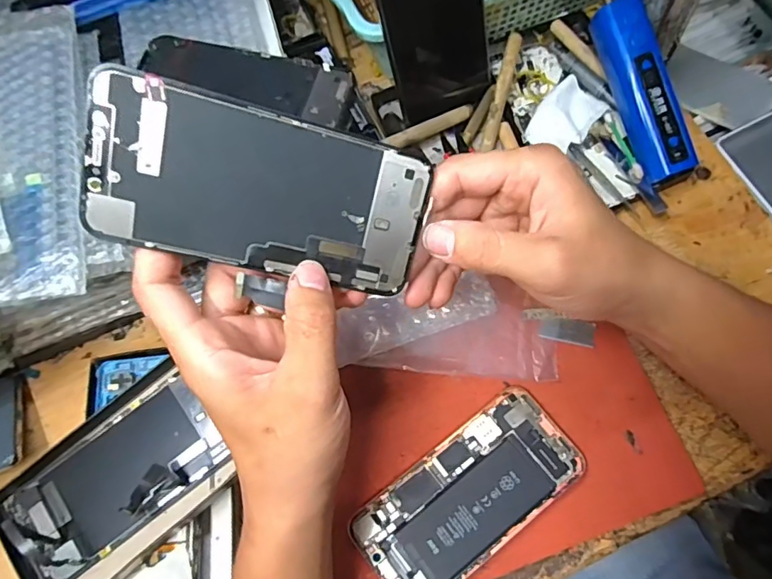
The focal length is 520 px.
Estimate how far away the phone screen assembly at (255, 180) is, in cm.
23.5
